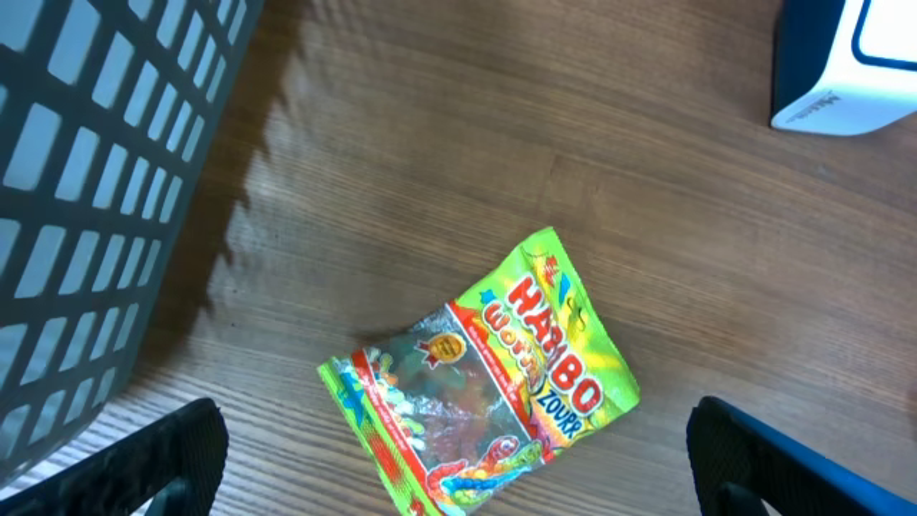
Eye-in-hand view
**Would the hand remain short of the white barcode scanner following a 0.15 m forward move along its axis?**
Yes.

**Looking at the wrist camera feed, what's the up/down separation between the white barcode scanner and the gripper's pointing line?**
Up 0.062 m.

**Could you tell me how far to the left or right the white barcode scanner is from the fingers?**
Right 0.250 m.

